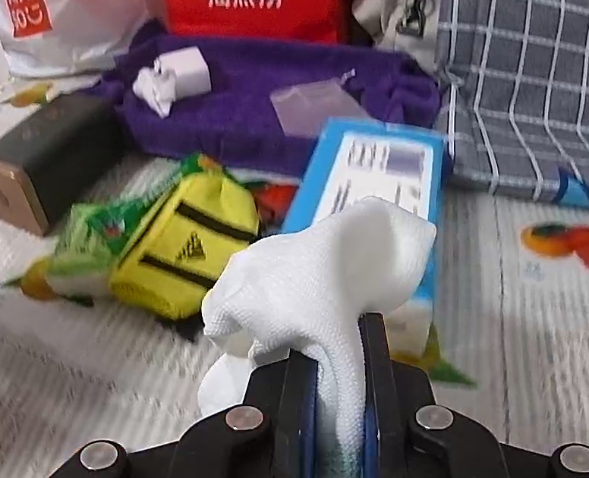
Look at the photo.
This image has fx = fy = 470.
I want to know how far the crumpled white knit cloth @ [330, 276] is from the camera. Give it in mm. 108 mm
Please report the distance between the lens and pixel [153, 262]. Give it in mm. 293 mm
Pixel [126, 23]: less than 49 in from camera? Yes
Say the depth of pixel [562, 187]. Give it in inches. 13.3 in
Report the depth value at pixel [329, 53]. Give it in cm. 51.4 cm
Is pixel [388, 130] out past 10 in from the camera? Yes
